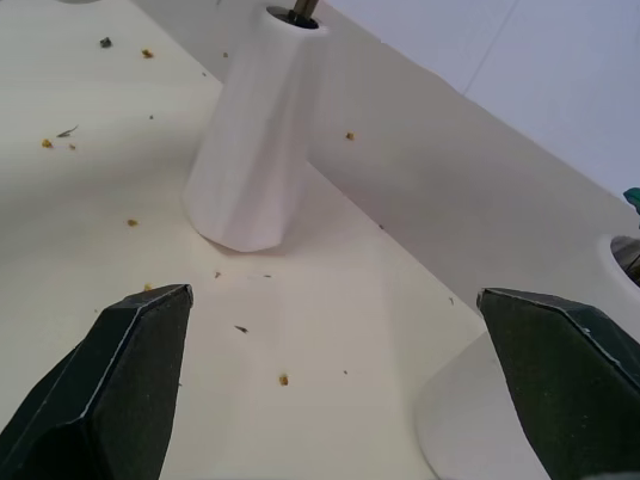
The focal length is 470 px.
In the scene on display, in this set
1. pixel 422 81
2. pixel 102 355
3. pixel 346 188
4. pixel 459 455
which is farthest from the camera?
pixel 422 81

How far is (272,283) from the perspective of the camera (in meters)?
0.315

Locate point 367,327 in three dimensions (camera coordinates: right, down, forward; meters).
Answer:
(0.031, 0.058, 0.315)

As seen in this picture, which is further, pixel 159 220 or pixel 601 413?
pixel 159 220

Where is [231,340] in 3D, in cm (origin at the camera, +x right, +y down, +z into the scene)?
(-5.1, 5.8, 26.9)

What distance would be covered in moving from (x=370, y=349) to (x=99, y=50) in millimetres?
394

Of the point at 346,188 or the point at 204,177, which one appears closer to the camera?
the point at 204,177

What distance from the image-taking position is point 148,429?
0.073 meters

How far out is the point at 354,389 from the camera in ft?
0.902

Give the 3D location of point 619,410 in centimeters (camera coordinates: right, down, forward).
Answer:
(4.1, 2.3, 6.6)

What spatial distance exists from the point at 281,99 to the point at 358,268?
146 mm

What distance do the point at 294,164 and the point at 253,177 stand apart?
0.090 ft

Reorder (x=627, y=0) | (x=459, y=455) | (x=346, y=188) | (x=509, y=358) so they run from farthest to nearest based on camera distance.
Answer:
(x=627, y=0) → (x=346, y=188) → (x=459, y=455) → (x=509, y=358)

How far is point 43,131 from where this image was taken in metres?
0.345

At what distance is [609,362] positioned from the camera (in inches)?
2.66

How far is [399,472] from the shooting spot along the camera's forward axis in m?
0.247

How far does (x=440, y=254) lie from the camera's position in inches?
16.11

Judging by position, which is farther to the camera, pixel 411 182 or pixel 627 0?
pixel 627 0

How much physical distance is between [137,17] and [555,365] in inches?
23.92

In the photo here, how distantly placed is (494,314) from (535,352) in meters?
0.015

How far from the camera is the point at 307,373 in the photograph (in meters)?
0.272

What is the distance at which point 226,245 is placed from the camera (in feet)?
1.026

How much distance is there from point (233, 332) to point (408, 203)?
0.792ft
